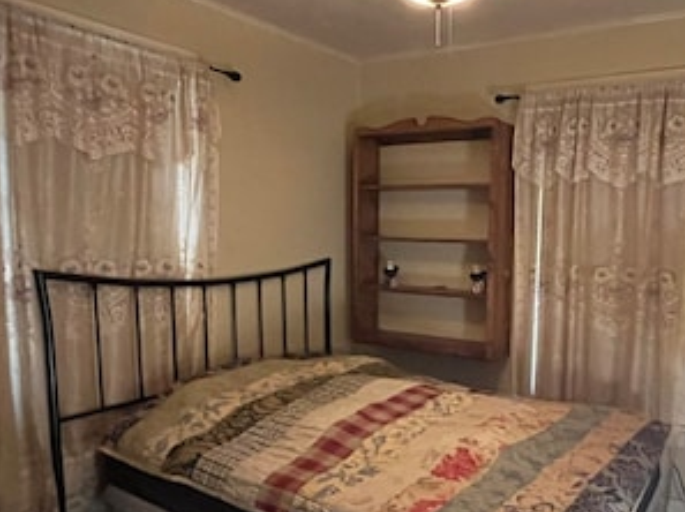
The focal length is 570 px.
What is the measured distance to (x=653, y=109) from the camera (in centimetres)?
240

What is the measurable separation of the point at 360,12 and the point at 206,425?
194 centimetres

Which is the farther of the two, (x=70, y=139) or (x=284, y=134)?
(x=284, y=134)

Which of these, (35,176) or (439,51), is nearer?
(35,176)

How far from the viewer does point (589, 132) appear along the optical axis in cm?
258

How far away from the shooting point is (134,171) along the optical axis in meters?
2.53

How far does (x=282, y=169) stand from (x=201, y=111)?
569 millimetres

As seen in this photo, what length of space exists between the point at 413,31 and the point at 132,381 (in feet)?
6.96

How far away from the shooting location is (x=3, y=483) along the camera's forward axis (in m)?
2.20

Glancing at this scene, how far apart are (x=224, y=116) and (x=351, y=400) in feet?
4.87

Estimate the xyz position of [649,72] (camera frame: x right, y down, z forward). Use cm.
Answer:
(143, -84, 246)

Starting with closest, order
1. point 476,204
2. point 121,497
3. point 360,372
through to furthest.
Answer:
1. point 121,497
2. point 360,372
3. point 476,204

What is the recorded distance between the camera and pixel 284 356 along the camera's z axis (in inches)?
116

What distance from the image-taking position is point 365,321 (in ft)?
11.1

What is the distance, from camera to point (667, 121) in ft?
7.74

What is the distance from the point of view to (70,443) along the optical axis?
233 centimetres

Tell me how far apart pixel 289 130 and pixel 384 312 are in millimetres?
1171

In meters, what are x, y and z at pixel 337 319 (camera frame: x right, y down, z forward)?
(0.02, 0.40, 3.51)

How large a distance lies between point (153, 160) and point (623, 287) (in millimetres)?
2135

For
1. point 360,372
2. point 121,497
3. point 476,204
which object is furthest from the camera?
point 476,204

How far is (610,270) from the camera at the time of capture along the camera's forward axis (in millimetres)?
2531

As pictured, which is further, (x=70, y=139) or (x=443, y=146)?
(x=443, y=146)

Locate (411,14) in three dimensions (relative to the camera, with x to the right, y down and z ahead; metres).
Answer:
(0.37, -1.12, 2.78)
